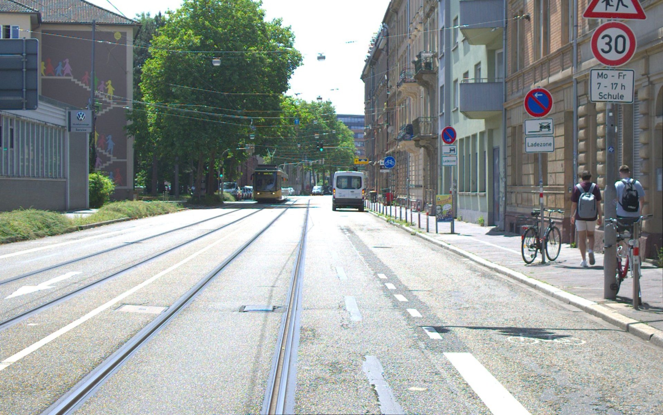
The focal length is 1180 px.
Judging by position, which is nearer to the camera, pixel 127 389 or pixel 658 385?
pixel 127 389

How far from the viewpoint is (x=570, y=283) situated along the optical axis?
18.8 metres

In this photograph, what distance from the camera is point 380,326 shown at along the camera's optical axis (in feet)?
43.6

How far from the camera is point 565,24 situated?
104 ft

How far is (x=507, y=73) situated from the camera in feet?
142

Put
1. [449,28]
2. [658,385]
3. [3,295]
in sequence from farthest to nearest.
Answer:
1. [449,28]
2. [3,295]
3. [658,385]

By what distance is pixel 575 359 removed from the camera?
11.1m

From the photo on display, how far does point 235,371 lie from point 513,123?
30521 mm

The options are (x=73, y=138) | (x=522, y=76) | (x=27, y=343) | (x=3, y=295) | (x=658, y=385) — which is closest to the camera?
(x=658, y=385)

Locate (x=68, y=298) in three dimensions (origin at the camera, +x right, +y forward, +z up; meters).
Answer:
(-3.53, 16.00, -1.28)

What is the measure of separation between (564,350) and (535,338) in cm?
100

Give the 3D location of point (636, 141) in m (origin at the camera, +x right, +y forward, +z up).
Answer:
(6.39, 24.61, 1.28)

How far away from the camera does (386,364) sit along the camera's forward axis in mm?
10445

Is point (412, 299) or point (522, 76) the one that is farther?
point (522, 76)

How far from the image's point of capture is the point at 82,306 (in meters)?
14.9

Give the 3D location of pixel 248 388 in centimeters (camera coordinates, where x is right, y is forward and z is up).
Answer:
(-62, 916, -143)

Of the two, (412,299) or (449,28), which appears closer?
(412,299)

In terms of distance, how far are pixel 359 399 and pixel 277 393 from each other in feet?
2.42

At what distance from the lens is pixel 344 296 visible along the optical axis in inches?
654

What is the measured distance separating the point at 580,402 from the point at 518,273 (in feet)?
41.2

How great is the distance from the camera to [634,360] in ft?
36.3

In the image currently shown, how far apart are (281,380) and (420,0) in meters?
68.2

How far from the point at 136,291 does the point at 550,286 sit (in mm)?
6414
